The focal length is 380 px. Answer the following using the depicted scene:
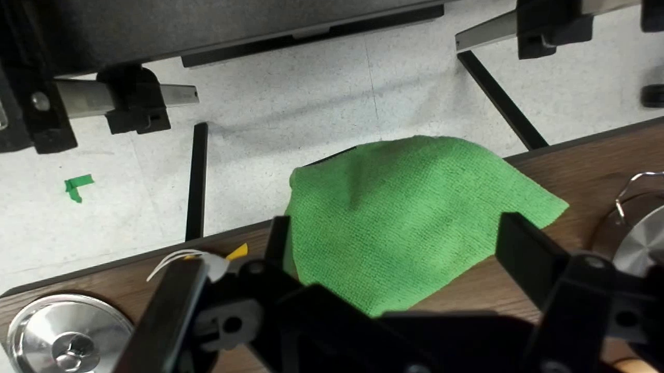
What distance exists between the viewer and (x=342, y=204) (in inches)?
9.82

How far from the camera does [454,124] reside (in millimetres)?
981

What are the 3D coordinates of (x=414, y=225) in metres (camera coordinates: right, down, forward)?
(0.051, 0.024, 0.236)

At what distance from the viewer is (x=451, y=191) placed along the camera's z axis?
0.773 ft

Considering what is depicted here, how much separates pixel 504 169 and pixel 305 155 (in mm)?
821

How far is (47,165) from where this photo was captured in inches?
39.98

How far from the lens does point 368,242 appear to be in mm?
238

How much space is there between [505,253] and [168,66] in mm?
996

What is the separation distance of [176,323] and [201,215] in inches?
30.28

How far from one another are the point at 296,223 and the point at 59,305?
0.612 ft

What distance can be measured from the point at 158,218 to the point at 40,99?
99.7 centimetres

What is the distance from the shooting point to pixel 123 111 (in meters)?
0.234

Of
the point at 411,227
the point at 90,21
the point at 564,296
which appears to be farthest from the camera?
the point at 411,227

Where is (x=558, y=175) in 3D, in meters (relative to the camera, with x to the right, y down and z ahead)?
(0.148, -0.008, 0.250)

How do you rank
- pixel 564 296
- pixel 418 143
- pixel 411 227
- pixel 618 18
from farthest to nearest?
pixel 618 18 → pixel 418 143 → pixel 411 227 → pixel 564 296

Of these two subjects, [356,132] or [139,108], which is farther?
[356,132]

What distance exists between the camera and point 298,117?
1003 millimetres

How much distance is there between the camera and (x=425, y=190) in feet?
0.772

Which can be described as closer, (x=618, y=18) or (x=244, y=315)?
(x=244, y=315)

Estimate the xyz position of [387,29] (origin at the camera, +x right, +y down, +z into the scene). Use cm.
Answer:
(13.2, -37.7, 90.6)

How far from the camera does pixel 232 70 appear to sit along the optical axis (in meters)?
0.968

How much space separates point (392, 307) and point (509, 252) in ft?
0.347

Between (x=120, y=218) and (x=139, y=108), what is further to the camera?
(x=120, y=218)
